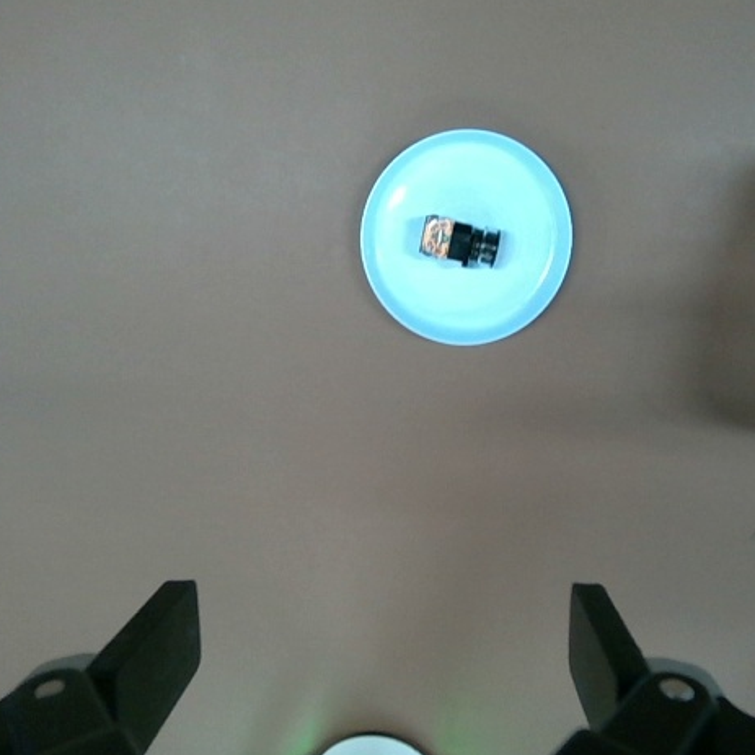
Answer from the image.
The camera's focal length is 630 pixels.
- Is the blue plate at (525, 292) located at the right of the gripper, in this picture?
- Yes.
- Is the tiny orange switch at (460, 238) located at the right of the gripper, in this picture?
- Yes.
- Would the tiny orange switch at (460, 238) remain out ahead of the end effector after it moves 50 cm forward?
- No.
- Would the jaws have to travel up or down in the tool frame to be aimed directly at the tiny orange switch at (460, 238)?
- Up.
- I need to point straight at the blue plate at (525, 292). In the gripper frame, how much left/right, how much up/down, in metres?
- 0.101 m to the right, 0.104 m up.
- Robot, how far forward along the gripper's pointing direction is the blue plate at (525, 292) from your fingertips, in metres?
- Approx. 0.420 m.
